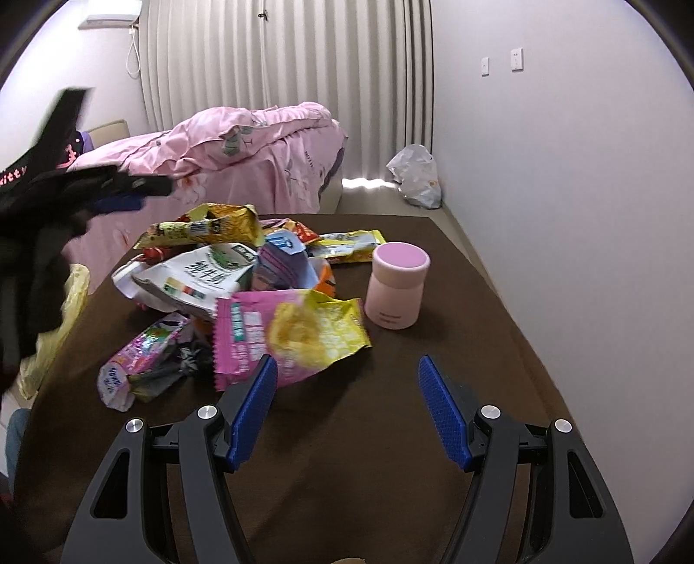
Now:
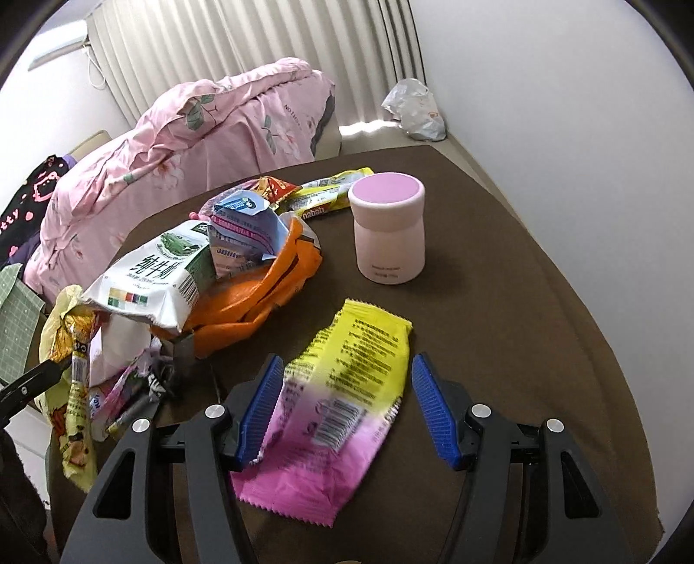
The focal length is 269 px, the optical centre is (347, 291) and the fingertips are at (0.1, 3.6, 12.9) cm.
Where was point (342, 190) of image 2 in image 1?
[357, 247]
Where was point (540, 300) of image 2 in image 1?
[506, 356]
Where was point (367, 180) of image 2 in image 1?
[388, 246]
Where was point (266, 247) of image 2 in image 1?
[292, 281]
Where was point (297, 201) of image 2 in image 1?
[318, 249]
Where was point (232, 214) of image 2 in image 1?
[273, 249]
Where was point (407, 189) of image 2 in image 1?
[418, 259]
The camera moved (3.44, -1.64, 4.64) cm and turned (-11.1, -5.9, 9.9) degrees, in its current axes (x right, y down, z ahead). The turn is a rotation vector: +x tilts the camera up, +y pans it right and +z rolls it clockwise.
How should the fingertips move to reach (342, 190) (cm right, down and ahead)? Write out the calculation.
In image 1: (357, 247)
Lens distortion: small
Without the rotation = (357, 247) rotated by (11.1, 5.9, -9.9) degrees = (373, 187)
Disparity in x = 373 − 342 = 31 px
Pixels from centre = 373 − 347 = 26 px
Depth = (focal length × move right − pixels from centre × move ahead) ÷ disparity = (269 × 3.44 − 26 × 4.64) ÷ 31 = (925.36 − 120.64) ÷ 31 = 804.72 ÷ 31 = 26.0 cm
Right of the camera ≈ -0.5 cm
Down from the camera ≈ -10.3 cm
Offset = (right, down, depth) − fingertips = (-0.5, -10.3, 26.0) − (0.1, 3.6, 12.9) = (-0.6, -13.9, 13.1) cm
Between the fingers? no
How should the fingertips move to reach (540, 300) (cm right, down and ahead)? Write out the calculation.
In image 1: (506, 356)
Lens distortion: too large to triangulate
Estimated depth ≈ 15.9 cm
Right of the camera ≈ 14.1 cm
Down from the camera ≈ 0.7 cm
Offset = (right, down, depth) − fingertips = (14.1, 0.7, 15.9) − (0.1, 3.6, 12.9) = (14.0, -2.9, 3.0) cm
Between the fingers? no
